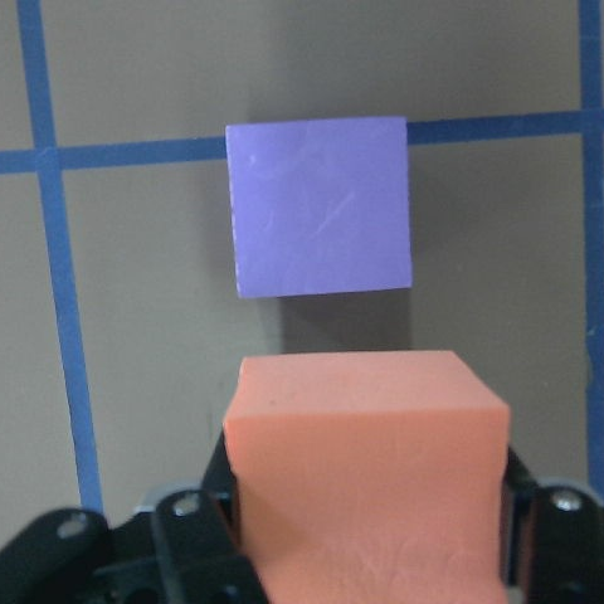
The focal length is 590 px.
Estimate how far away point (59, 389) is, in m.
0.270
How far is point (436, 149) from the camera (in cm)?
25.8
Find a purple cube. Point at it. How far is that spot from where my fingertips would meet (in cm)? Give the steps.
Where the fingertips would meet: at (360, 443), depth ≈ 15.9 cm
Purple cube: at (320, 185), depth ≈ 20.0 cm
Ahead = object depth − fingertip depth = 20.0 − 15.9 = 4.1 cm
Right of the fingertips ≈ -1.1 cm
Down from the fingertips ≈ -7.8 cm
Straight-line distance = √(ahead² + right² + down²) = √(4.1² + (-1.1)² + (-7.8)²) = 8.9 cm
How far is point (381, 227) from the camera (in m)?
0.203
